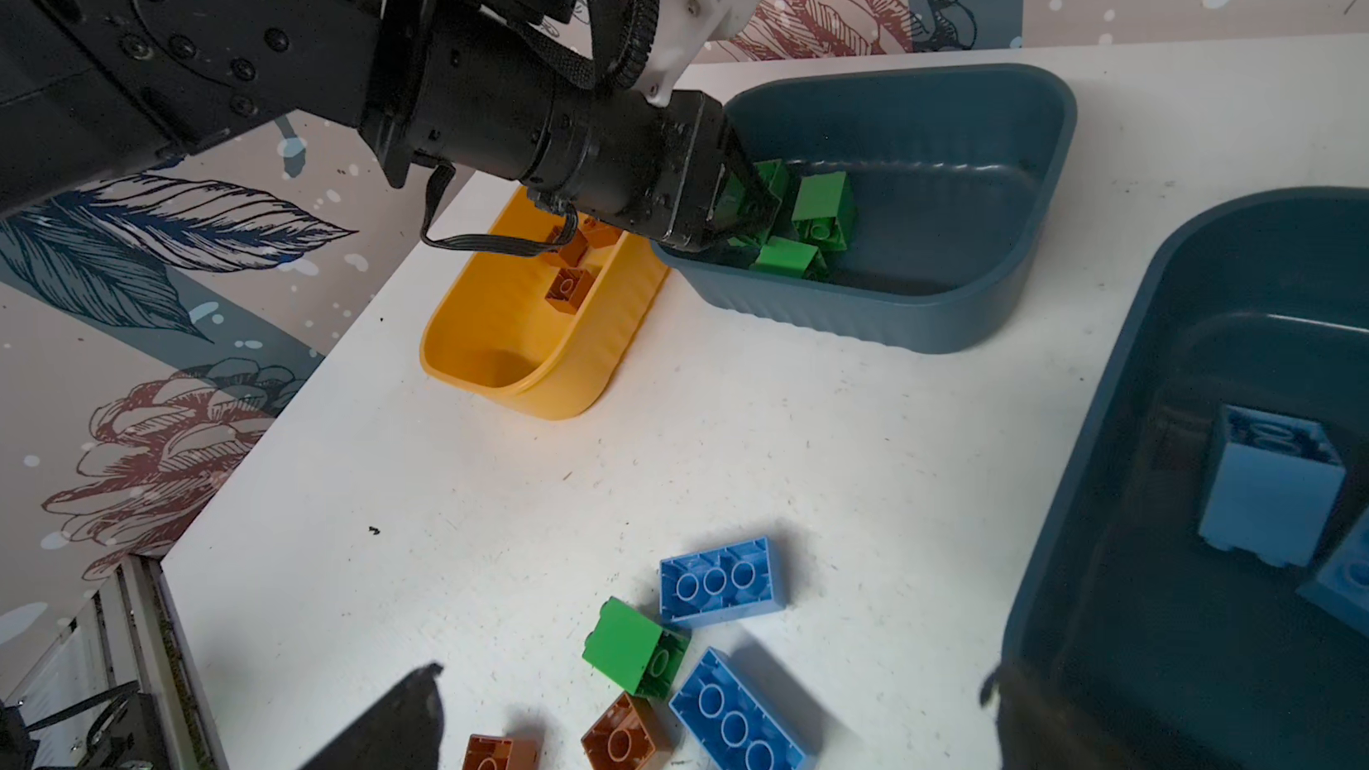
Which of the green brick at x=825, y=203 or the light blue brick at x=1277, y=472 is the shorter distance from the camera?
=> the light blue brick
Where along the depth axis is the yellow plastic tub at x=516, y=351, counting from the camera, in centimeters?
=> 49.2 centimeters
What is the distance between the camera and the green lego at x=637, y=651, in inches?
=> 11.0 inches
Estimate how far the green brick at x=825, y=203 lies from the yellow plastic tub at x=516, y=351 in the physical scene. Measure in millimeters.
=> 290 millimeters
